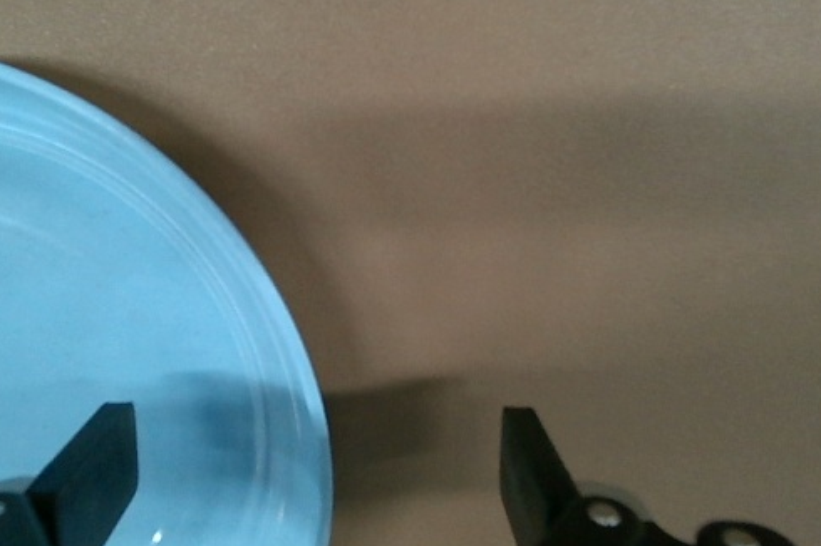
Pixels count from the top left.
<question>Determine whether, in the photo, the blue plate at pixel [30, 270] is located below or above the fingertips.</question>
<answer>above</answer>
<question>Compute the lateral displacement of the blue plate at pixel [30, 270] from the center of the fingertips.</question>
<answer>left: 7.3 centimetres</answer>
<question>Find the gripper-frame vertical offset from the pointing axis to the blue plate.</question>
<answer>up: 3.9 centimetres</answer>
